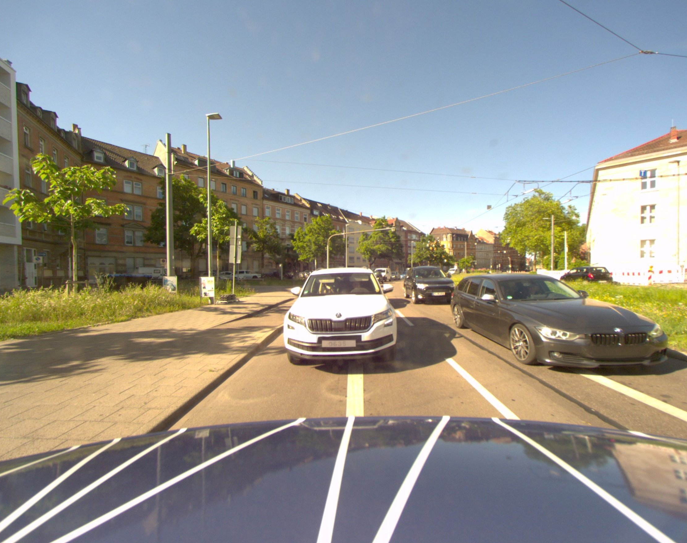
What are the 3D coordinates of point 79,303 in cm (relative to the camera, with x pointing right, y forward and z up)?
(-841, 926, -103)

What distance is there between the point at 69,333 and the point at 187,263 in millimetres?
43317

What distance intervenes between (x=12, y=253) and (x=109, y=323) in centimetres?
2690

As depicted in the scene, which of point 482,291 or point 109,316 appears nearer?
point 482,291

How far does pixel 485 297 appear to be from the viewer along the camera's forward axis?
6.00 m

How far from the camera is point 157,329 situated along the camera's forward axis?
7.93 m

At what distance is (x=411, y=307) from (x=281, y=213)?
53035mm

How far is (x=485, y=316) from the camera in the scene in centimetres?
534

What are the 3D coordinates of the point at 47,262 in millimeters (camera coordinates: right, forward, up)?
(-29571, 29126, 922)

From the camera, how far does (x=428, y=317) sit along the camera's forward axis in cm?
943

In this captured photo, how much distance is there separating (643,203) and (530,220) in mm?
31067

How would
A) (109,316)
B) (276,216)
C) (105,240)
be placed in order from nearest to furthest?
(109,316), (105,240), (276,216)

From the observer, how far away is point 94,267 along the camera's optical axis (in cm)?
3775

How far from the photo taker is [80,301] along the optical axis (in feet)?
30.7

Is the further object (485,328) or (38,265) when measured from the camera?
(38,265)

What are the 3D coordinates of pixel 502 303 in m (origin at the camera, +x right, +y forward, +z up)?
(3.37, 5.79, -0.68)

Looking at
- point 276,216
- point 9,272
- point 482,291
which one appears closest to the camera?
point 482,291

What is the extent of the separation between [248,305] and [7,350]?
8.05m

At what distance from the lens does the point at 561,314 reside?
4311 millimetres

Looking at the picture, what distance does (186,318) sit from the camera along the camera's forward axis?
9779mm

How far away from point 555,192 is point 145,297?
69.3 m

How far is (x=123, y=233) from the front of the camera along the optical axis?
131 feet

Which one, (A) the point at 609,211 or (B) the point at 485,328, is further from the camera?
(A) the point at 609,211
